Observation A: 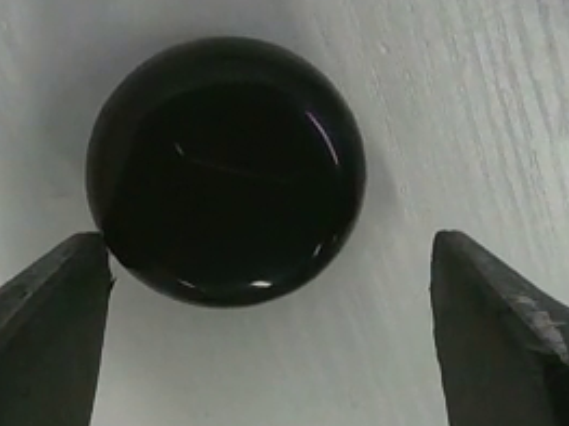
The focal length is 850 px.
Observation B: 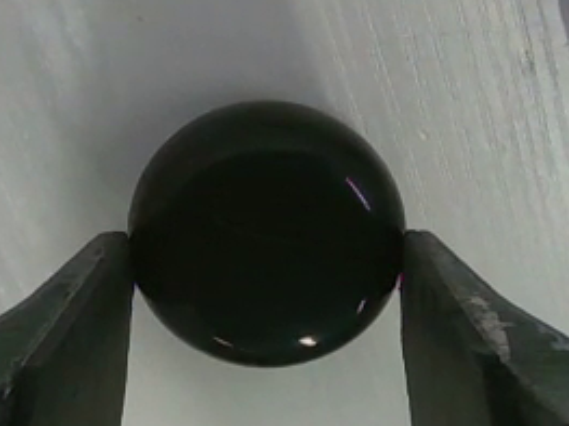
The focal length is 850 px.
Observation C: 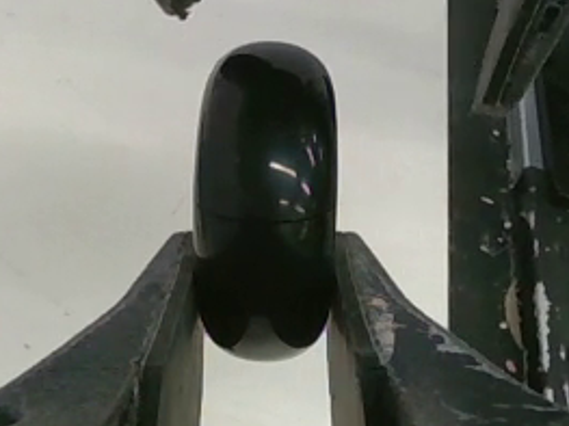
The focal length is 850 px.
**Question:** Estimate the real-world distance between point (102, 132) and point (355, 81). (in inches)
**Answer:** 5.8 inches

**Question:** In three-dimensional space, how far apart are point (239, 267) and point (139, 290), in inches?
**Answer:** 0.5 inches

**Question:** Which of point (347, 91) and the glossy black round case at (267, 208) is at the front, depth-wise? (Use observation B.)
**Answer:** The glossy black round case at (267, 208)

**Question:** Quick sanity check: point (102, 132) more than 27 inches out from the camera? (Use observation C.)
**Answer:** No

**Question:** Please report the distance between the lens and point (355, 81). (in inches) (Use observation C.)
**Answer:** 18.8 inches

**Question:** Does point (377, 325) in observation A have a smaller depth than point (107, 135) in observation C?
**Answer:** Yes

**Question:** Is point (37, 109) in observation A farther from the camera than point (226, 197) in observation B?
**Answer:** Yes

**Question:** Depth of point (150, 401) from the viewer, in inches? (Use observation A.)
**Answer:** 7.1 inches

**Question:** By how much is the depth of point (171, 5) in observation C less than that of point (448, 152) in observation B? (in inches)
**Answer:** 1.1 inches

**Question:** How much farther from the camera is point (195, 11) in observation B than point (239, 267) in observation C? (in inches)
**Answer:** 1.2 inches

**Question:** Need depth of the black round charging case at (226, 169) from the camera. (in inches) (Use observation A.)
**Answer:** 5.3 inches

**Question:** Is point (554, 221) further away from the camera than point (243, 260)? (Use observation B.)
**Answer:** Yes

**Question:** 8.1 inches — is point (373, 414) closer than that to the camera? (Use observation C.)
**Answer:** Yes

